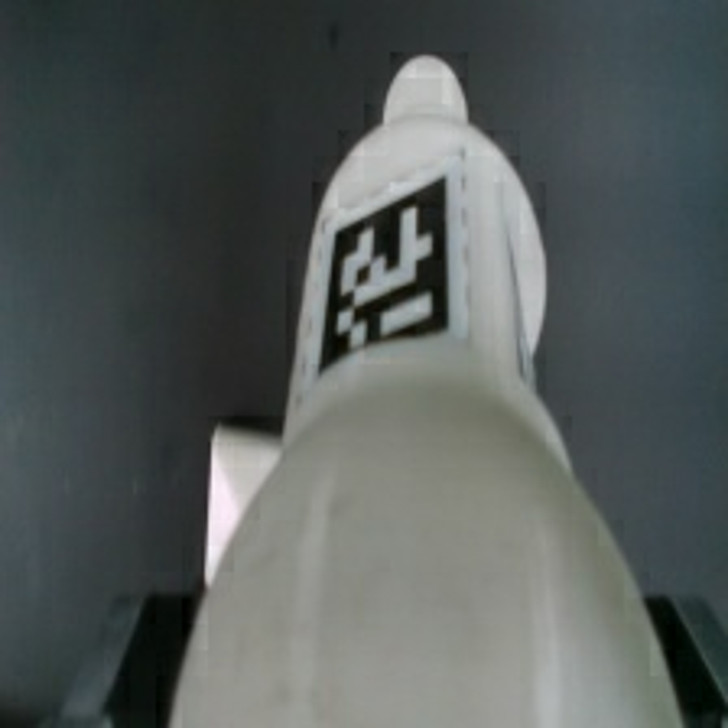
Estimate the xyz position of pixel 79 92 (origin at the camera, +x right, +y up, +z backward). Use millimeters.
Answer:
(-108, 56, -193)

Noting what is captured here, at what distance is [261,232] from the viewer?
0.658 ft

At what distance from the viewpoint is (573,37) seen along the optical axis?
20.2cm

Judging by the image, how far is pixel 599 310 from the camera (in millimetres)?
212

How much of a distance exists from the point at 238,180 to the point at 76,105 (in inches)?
2.41

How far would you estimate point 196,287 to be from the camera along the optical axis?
201 mm

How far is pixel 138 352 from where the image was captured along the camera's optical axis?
0.657ft

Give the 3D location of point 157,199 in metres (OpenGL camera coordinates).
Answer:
(-0.081, 0.034, -0.198)

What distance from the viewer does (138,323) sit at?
200 millimetres

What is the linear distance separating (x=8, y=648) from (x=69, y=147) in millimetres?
114

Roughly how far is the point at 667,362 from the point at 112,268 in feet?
0.738

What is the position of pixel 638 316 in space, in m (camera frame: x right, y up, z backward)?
(0.111, 0.010, -0.213)

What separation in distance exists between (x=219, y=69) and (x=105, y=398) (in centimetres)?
8.4

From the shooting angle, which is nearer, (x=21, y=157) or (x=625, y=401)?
(x=21, y=157)

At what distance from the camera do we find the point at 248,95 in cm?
19.7

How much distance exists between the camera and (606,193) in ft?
0.682

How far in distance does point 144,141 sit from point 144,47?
0.019m

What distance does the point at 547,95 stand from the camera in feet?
0.666
